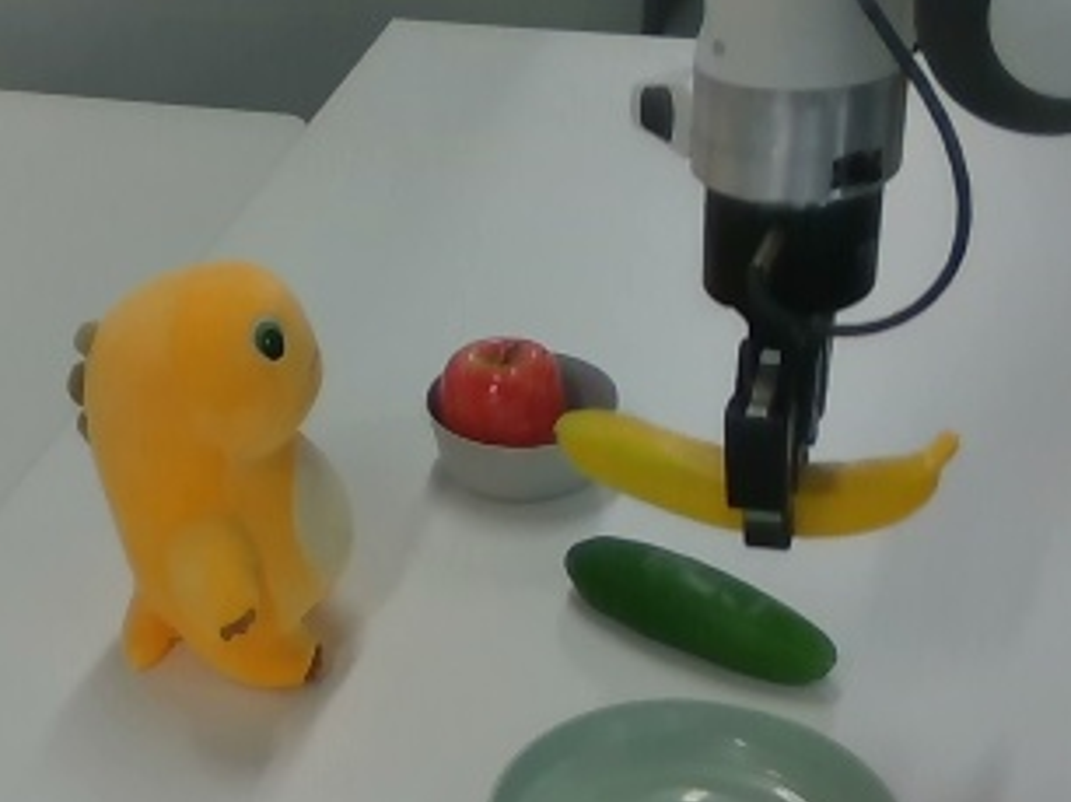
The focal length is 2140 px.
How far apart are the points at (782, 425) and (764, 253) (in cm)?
7.3
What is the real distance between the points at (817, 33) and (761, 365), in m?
0.148
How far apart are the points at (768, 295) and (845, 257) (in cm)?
3.5
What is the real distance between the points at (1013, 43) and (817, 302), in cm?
17.8
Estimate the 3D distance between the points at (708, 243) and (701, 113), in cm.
6.1
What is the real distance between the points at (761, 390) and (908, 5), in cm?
16.8
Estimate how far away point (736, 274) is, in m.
0.919
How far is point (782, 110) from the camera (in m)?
0.863
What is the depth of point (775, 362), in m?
0.928
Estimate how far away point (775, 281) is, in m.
0.909
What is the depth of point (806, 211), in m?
0.911
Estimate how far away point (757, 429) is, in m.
0.920
